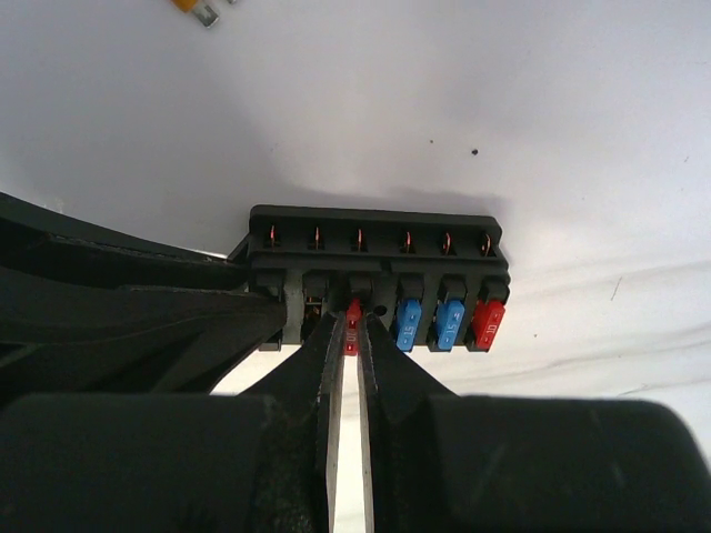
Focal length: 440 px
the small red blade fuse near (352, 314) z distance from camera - 14.4cm
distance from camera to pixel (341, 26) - 12.8cm
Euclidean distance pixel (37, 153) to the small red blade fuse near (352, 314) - 11.6cm
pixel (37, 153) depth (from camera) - 14.1cm
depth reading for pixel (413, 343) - 16.6cm
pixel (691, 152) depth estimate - 16.1cm
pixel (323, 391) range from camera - 8.1cm
